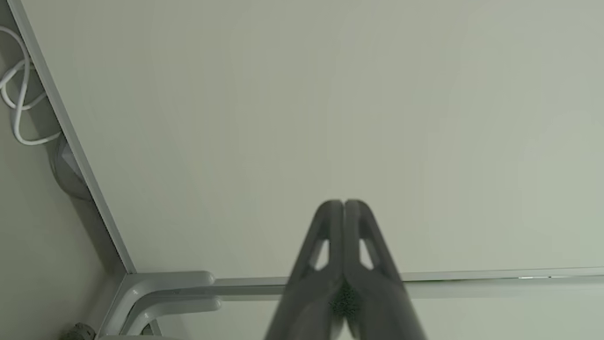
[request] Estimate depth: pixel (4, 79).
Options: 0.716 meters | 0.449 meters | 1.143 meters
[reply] 0.716 meters
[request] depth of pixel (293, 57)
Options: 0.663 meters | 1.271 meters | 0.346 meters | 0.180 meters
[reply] 0.663 meters
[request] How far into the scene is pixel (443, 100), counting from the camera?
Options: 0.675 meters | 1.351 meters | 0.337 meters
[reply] 0.675 meters
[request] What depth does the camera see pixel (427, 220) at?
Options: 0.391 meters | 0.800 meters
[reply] 0.800 meters
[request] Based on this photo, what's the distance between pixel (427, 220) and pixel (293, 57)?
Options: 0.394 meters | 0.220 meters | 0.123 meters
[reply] 0.394 meters
